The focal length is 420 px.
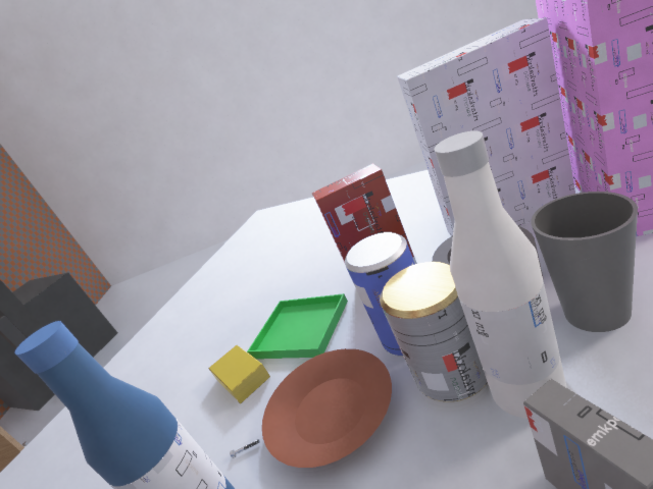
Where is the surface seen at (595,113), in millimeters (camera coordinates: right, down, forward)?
(271, -132, 422)

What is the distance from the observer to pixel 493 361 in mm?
321

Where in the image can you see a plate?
[327, 408]

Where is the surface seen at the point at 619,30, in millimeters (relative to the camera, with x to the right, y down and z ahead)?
(258, -189, 369)

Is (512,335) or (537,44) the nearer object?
(512,335)

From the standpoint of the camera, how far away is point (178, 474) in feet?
1.017

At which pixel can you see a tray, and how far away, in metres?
(299, 328), 0.569 metres

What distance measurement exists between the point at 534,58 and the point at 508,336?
34.7 cm

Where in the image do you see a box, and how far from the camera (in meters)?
(502, 107), 0.500 meters

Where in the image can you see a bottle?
(497, 279)

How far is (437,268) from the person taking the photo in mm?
371

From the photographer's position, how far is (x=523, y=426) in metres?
0.335

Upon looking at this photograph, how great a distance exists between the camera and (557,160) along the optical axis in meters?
0.531

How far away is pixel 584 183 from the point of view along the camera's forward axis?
54.3 centimetres

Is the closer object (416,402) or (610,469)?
(610,469)

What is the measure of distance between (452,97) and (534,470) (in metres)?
0.386

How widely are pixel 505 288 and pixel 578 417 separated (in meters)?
0.084

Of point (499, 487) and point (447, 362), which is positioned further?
point (447, 362)

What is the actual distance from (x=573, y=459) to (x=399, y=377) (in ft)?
0.647

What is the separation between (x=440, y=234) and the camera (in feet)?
2.079

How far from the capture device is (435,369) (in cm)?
35.9
